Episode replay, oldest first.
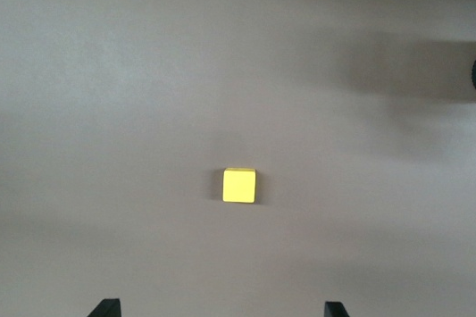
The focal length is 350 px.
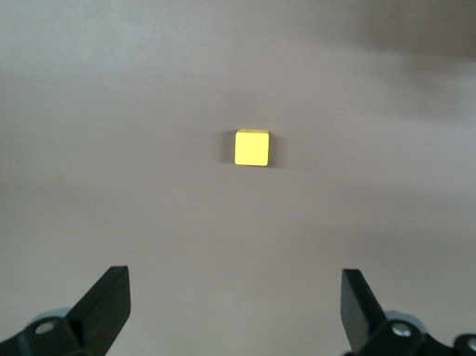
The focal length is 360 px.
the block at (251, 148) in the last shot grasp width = 0.053 metres
